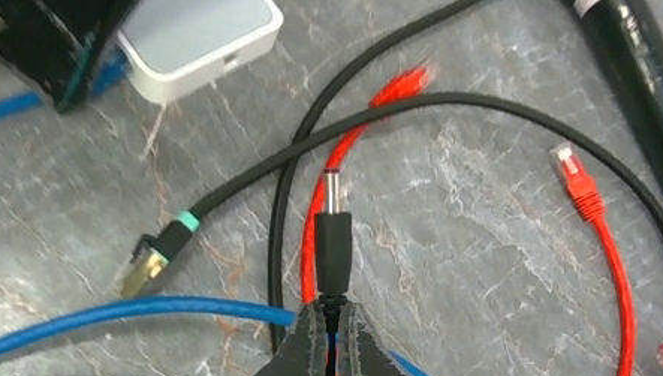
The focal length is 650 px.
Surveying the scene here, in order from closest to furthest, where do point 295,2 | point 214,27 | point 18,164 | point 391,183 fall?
point 18,164 → point 214,27 → point 391,183 → point 295,2

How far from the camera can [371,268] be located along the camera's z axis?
0.292 m

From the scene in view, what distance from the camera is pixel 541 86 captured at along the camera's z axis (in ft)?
1.206

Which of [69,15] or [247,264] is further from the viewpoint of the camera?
[247,264]

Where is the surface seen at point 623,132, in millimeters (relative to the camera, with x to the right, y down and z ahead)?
(169, -32, 375)

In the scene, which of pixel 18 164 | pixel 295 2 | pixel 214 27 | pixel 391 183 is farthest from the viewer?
pixel 295 2

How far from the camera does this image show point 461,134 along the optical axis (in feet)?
1.106

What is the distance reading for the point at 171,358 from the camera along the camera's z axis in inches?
9.85

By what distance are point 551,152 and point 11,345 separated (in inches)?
10.67

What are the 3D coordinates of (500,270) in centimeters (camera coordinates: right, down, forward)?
(8.3, 4.1, 31.4)

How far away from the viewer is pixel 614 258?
0.331 m

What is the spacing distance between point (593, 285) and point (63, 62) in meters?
0.267

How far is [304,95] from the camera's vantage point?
1.036 feet

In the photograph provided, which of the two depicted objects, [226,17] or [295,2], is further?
[295,2]

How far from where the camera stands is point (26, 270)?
0.246 metres

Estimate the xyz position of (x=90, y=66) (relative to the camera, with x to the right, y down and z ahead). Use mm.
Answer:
(-89, -44, 244)

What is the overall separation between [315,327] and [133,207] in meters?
0.166

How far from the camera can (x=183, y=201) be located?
276 mm

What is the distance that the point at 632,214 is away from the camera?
0.355 metres

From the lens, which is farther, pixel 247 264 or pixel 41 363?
pixel 247 264

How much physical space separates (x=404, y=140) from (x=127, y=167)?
13.3cm

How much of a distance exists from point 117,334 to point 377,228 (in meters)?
0.123

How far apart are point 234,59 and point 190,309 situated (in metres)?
0.115
